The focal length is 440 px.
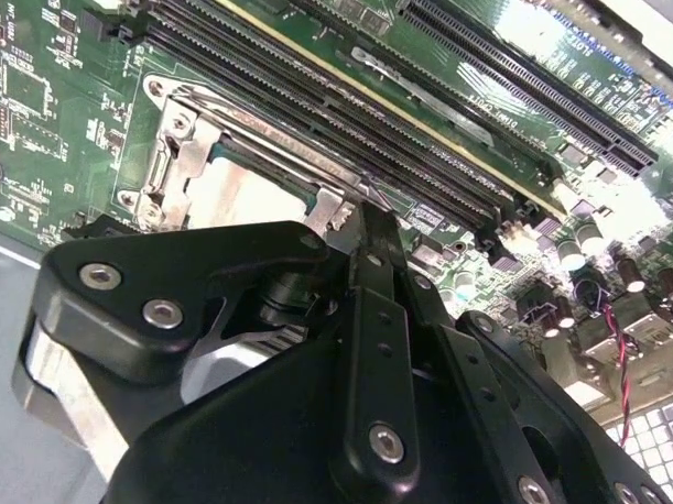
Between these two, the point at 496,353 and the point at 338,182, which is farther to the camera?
the point at 338,182

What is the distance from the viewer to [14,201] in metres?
0.203

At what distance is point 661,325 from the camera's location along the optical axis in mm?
163

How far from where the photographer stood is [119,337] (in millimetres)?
66

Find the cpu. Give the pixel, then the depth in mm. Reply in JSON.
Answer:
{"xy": [238, 192], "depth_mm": 167}

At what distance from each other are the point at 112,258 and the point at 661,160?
0.162 m

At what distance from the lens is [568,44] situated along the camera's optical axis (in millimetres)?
123

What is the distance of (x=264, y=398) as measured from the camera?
69 millimetres

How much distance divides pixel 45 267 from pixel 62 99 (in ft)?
0.415

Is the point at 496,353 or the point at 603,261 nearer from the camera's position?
the point at 496,353

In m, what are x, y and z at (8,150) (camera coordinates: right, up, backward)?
(-0.139, 0.043, -0.184)

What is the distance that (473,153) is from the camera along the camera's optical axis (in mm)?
139

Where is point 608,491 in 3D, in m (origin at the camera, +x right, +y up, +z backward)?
(0.048, -0.042, -0.076)

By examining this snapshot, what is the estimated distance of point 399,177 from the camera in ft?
0.512

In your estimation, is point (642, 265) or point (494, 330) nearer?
point (494, 330)

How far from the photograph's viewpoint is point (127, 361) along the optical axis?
67 millimetres

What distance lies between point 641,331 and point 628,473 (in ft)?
0.350

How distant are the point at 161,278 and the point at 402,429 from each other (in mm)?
48
